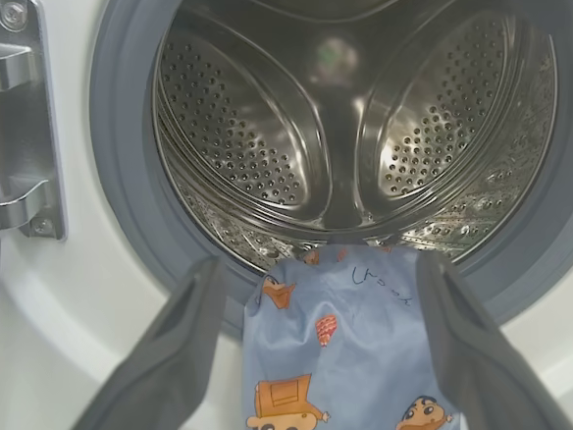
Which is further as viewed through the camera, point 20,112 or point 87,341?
point 87,341

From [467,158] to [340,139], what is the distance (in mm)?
183

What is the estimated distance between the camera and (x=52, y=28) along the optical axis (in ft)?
0.851

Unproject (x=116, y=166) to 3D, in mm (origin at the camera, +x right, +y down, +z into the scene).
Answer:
(-100, -28, 293)

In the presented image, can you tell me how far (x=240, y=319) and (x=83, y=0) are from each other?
216 millimetres

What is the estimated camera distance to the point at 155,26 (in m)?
0.256

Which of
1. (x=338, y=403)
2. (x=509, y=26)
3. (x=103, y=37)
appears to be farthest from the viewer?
(x=509, y=26)

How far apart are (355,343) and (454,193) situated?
0.405 metres

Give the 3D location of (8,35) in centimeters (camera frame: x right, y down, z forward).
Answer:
(-14.1, -9.1, 25.5)

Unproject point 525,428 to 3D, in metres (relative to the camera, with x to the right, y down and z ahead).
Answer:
(0.032, 0.029, 0.062)

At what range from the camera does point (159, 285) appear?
0.332m

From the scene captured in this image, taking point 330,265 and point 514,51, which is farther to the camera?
point 514,51

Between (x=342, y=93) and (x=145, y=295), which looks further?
(x=342, y=93)

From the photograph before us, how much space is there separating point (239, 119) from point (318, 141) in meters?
0.108

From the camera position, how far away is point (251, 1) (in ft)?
1.874

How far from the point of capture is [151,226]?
12.27 inches

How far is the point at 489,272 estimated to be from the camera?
0.370 meters

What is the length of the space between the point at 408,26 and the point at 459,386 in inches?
22.62

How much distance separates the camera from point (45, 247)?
1.044ft

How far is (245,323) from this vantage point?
33.8 centimetres

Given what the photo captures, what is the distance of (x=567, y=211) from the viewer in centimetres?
31.3

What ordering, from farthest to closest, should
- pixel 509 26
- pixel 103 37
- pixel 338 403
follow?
pixel 509 26
pixel 338 403
pixel 103 37

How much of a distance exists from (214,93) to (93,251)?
36.8 centimetres
